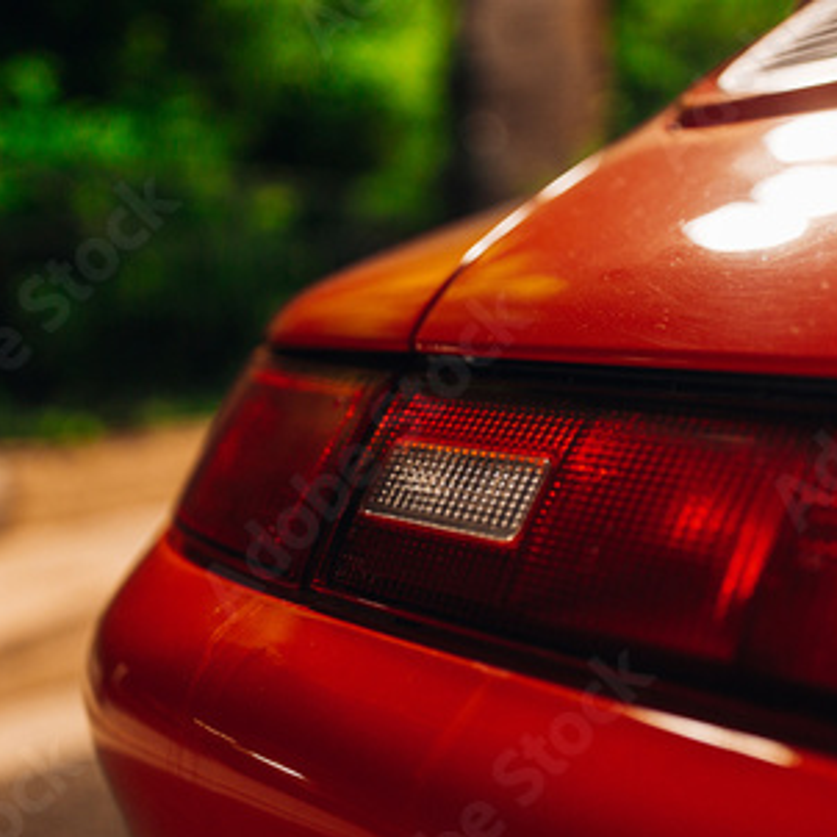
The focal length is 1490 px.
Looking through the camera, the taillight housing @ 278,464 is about 0.951 m away.
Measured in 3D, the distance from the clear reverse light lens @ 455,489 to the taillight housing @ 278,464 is 0.159 m.
